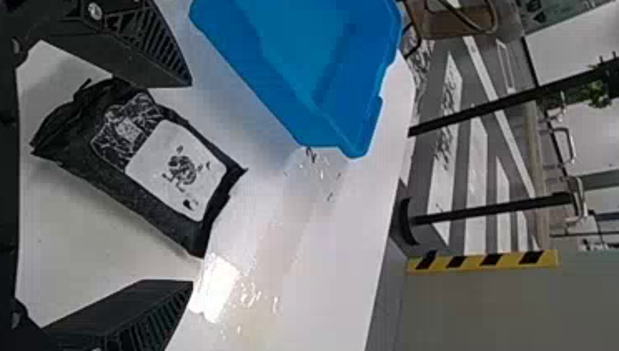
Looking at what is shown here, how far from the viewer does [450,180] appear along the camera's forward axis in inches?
121.59

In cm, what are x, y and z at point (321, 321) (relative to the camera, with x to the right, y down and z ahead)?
(1.4, 16.5, 40.3)

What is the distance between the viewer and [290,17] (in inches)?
18.50

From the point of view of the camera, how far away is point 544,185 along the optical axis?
6536mm

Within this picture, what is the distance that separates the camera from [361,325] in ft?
1.509

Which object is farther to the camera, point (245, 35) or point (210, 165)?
point (245, 35)

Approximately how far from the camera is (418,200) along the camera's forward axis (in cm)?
252.3

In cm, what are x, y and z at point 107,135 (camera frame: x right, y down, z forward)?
(-12.7, -2.5, 23.2)

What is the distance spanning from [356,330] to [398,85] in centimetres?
45.6

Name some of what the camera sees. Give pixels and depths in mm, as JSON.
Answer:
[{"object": "packet", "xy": [142, 162], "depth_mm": 246}]

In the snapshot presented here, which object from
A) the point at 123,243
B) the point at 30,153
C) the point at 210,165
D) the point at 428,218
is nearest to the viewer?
the point at 30,153

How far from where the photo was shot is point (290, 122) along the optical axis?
387 mm

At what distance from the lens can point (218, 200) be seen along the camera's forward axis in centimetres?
29.7

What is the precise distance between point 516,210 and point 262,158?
202.1 cm

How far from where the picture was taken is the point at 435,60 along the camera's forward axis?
130.66 inches

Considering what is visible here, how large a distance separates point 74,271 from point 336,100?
34.2cm

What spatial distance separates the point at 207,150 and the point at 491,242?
13.573 feet

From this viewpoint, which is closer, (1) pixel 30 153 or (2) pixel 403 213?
(1) pixel 30 153
